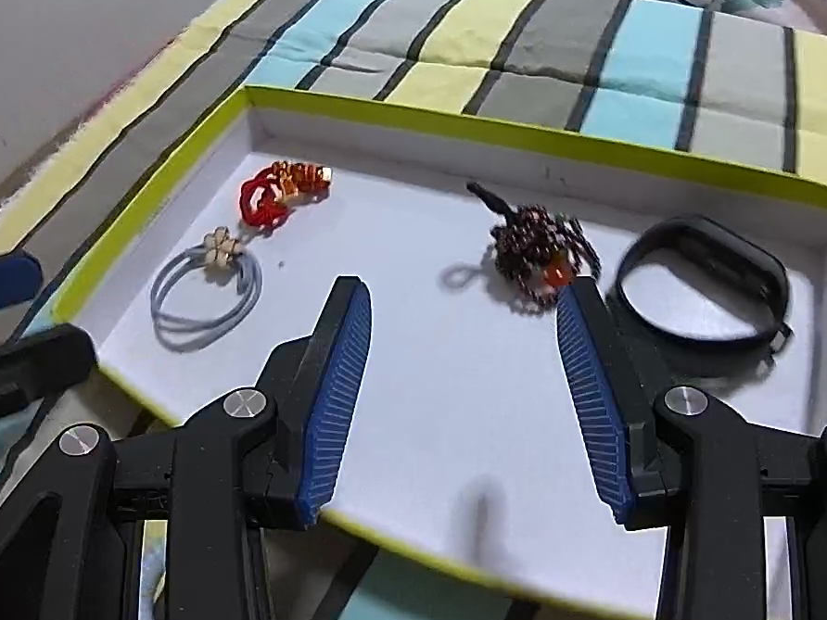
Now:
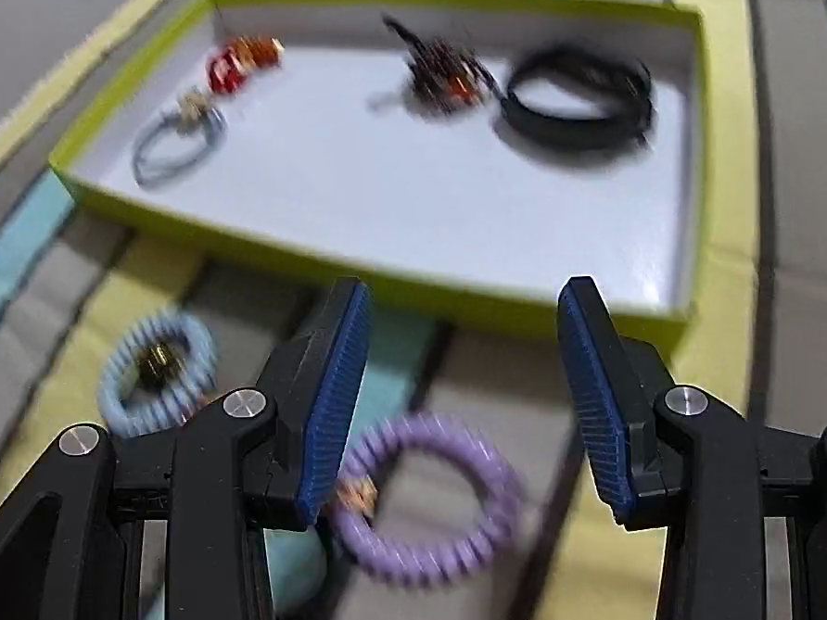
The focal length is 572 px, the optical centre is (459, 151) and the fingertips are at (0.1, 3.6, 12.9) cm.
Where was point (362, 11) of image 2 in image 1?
[433, 141]
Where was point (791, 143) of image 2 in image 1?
out of view
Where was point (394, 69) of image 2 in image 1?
[470, 224]
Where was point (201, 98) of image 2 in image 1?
[232, 243]
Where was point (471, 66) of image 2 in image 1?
[571, 242]
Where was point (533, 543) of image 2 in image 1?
out of view
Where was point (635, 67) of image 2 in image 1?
[771, 266]
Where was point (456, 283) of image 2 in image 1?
[541, 590]
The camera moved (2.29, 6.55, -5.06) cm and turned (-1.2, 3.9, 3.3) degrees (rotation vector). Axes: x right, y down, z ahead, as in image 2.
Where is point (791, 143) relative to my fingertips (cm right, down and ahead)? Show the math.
Match in image 1: out of view, so can't triangulate
Depth by eye ≈ 21.4 cm
Right of the camera ≈ 14.1 cm
Down from the camera ≈ -0.4 cm
Offset = (right, down, depth) − fingertips = (14.1, -0.4, 21.4) − (0.1, 3.6, 12.9) = (14.0, -4.0, 8.5) cm
Would the fingertips close on that exact spot? no
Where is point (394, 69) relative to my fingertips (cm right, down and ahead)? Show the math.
Match in image 1: (470, 224)
Lens distortion: small
Without the rotation = (470, 224) rotated by (1.2, -3.9, -3.3) degrees = (435, 212)
Parallax in y = 212 − 69 = 143 px
Pixels from centre = 212 − 151 = 61 px
Depth = (focal length × move down − pixels from centre × move ahead) / parallax = (572 × 6.55 − 61 × (-5.06)) / 143 = (3746.6 − (-308.66)) / 143 = 4055.26 / 143 = 28.4 cm
Right of the camera = (x − centre x) × depth / focal length = (394 − 459) × 28.4 / 572 = -3.2 cm
Down from the camera = (y − centre y) × depth / focal length = (69 − 151) × 28.4 / 572 = -4.1 cm
Offset = (right, down, depth) − fingertips = (-3.2, -4.1, 28.4) − (0.1, 3.6, 12.9) = (-3.3, -7.7, 15.5) cm
Would the fingertips close on that exact spot? no
